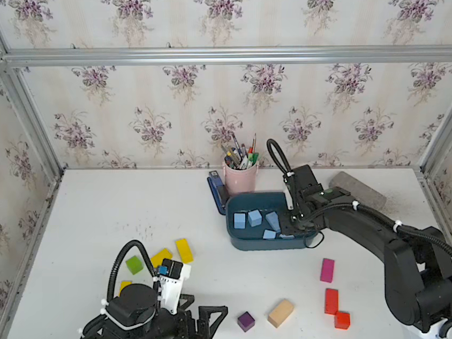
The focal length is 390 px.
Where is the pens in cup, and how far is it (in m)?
(239, 158), 1.125 m
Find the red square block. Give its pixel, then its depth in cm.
(342, 319), 90.2 cm
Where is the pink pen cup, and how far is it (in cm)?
(236, 181), 113.2 cm
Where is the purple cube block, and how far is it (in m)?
(245, 321), 0.890 m
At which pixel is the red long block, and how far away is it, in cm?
(331, 294), 95.3 cm
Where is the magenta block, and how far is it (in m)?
(327, 266), 0.994 m
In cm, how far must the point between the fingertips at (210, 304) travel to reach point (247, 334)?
17.4
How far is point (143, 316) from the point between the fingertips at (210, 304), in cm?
20.5
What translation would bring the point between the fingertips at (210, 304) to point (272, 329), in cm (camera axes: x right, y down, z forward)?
13.6, 8.9, 13.2
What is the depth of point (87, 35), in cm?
94.3
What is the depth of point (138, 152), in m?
1.202
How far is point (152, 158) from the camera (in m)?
1.229
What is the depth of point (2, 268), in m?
0.979
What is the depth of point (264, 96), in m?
1.089
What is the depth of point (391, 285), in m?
0.581
